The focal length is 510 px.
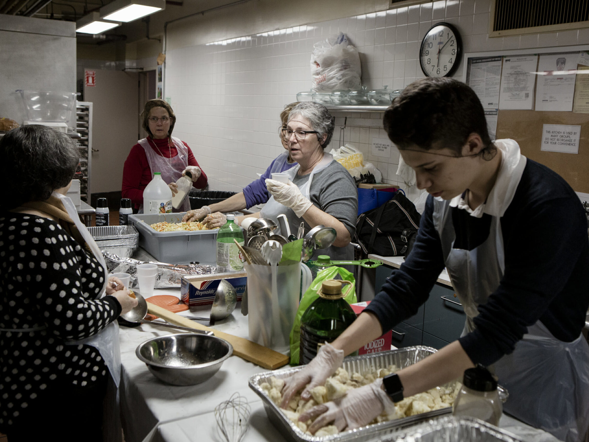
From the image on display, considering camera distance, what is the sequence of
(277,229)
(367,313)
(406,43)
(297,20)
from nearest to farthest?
1. (367,313)
2. (277,229)
3. (406,43)
4. (297,20)

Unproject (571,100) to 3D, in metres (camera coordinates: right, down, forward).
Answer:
(1.70, -0.74, 3.12)

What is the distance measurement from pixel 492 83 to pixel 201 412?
3079 millimetres

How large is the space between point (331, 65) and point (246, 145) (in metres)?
2.19

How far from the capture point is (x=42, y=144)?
1591 mm

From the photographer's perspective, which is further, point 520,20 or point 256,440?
point 520,20

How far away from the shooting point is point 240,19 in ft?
20.9

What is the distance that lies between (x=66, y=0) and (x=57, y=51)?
5.30 meters

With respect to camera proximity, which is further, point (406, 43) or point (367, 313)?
point (406, 43)

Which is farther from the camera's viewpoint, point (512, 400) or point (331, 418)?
point (512, 400)

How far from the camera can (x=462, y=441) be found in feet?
3.35

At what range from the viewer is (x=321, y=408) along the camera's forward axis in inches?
46.5

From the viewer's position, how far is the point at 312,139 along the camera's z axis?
9.51 feet

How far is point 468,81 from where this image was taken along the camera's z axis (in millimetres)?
3694

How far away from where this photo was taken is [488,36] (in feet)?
11.6

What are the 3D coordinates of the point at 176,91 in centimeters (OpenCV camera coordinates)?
(-190, -209, 825)

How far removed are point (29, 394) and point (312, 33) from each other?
14.5 ft

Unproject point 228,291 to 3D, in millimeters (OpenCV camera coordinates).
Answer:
(-261, 277, 2005)

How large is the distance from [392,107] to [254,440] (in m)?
0.90

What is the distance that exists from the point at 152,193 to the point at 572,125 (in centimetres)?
267

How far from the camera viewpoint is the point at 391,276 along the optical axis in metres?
1.61

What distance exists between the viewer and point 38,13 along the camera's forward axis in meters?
9.13

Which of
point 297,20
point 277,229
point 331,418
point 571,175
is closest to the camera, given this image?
point 331,418
